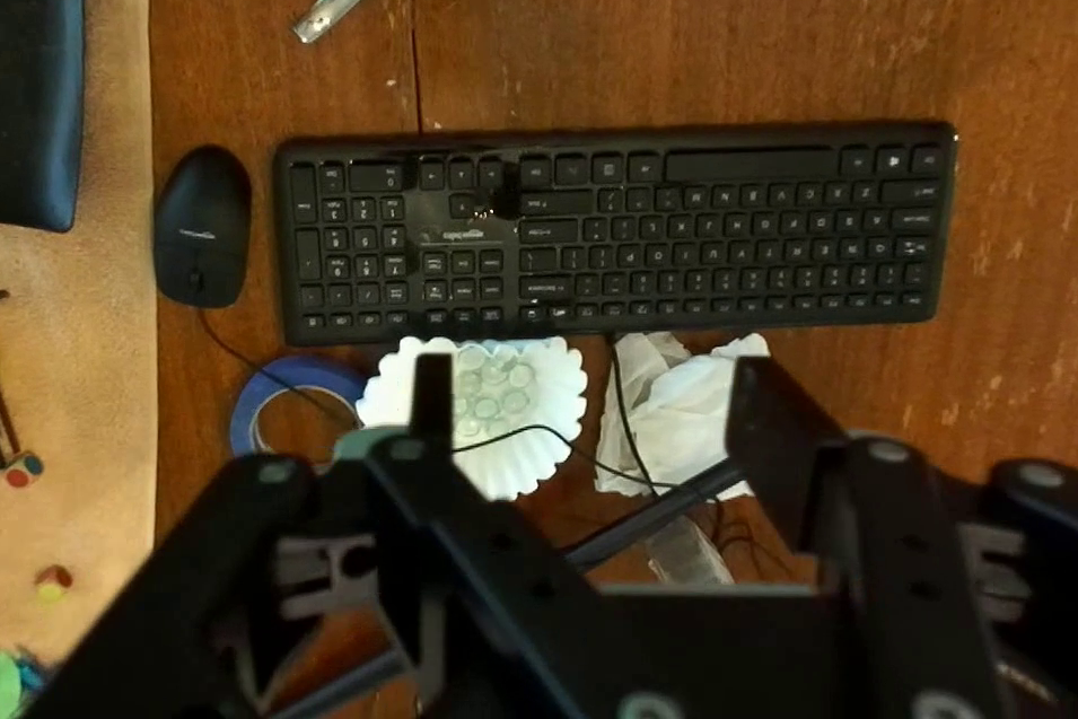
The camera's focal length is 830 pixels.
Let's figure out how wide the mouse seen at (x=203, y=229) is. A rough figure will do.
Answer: about 6 cm
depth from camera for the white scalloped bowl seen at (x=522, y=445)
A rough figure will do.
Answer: about 57 cm
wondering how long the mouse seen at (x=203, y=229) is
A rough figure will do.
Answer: about 11 cm
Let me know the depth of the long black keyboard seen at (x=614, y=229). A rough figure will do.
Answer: about 55 cm
